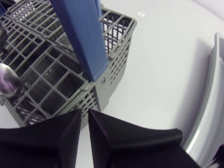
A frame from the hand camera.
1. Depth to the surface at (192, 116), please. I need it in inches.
Around 8 in.
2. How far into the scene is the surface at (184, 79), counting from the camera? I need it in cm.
Maybe 23 cm.
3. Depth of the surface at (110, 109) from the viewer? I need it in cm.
The surface at (110, 109) sits about 21 cm away.
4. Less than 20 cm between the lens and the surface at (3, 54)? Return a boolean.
True
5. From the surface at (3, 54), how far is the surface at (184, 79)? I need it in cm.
Around 29 cm.
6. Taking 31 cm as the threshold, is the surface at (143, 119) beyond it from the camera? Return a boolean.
False
